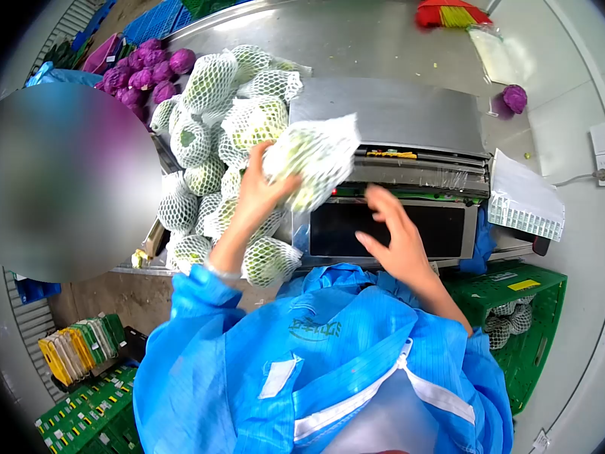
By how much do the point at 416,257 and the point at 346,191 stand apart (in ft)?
0.833

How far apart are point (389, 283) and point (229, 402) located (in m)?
0.403

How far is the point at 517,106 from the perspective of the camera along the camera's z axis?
456 mm

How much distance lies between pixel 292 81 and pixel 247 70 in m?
0.138

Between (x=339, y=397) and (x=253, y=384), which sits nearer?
(x=339, y=397)

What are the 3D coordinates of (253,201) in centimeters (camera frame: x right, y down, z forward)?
(-7.3, -3.8, 33.7)

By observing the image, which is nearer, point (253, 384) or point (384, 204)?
point (253, 384)

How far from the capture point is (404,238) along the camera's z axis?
1.005ft

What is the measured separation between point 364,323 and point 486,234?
0.589 m

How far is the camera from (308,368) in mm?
174

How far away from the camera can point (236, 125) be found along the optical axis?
1.604ft

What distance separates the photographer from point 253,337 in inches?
8.93

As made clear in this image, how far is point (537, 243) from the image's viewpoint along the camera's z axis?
0.410 meters

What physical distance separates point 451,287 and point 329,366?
614 mm

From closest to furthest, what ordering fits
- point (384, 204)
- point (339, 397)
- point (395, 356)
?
1. point (339, 397)
2. point (395, 356)
3. point (384, 204)

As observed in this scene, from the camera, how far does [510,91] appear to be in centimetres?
44.2

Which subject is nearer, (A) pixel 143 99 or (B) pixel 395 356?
(B) pixel 395 356

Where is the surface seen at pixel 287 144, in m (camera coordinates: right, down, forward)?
(-0.022, -0.111, 0.298)

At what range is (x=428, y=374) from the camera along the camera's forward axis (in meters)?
0.149

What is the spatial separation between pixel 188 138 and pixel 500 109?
100.8 cm

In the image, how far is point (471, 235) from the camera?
0.487 m

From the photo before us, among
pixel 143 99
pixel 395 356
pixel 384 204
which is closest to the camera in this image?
pixel 395 356

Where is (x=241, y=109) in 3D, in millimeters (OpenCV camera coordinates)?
(-146, -273, 482)
